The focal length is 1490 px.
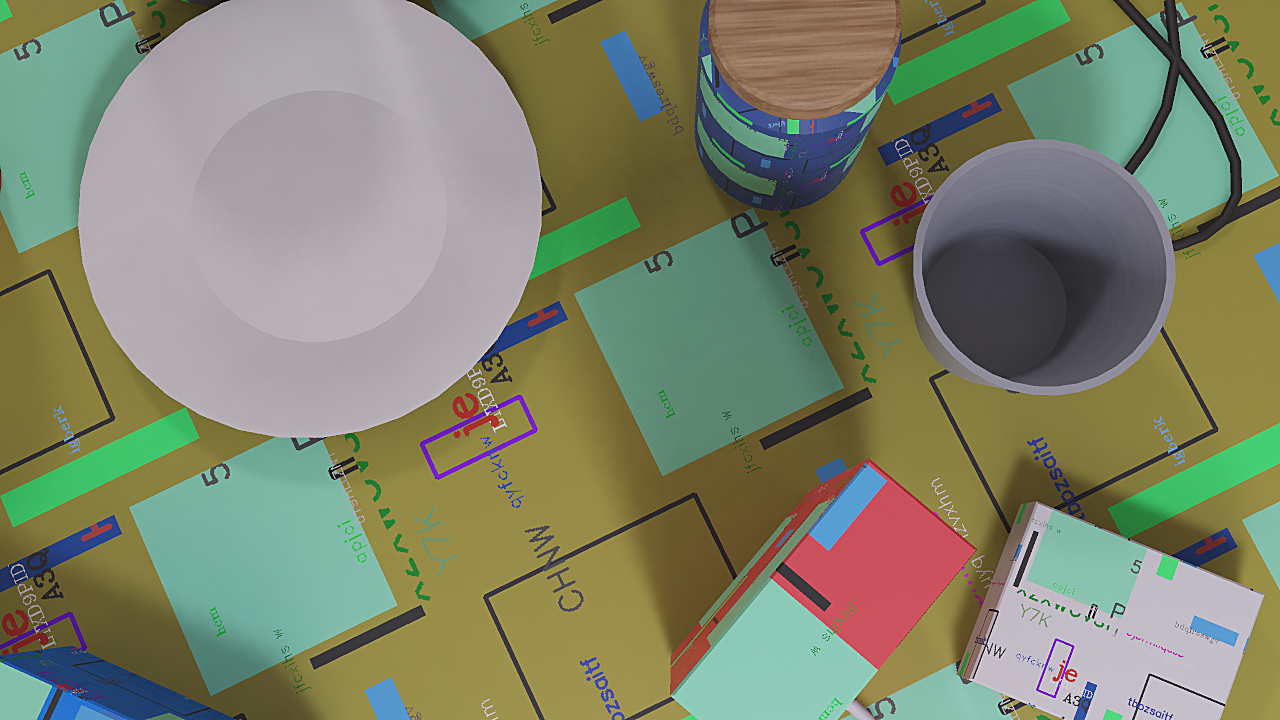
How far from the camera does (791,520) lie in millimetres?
531

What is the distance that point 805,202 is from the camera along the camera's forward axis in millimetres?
589

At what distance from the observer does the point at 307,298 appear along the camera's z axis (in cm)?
59.7

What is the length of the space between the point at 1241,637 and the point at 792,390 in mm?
189

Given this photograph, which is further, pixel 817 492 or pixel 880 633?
pixel 817 492

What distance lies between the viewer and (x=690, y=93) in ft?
2.00

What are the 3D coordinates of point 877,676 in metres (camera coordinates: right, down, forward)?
(0.092, 0.122, 0.576)

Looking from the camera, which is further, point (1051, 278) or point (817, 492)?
point (1051, 278)

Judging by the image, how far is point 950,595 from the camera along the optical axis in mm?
579

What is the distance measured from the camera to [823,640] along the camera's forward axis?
0.40m

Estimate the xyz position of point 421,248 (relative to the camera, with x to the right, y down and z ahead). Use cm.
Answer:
(-8.8, -4.5, 59.9)

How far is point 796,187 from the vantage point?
1.838 ft

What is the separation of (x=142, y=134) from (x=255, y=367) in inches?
4.14

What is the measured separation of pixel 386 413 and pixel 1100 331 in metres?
0.27

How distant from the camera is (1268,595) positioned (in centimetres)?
57.7

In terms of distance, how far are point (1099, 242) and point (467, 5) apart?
0.27 metres

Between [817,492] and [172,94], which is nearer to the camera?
[817,492]
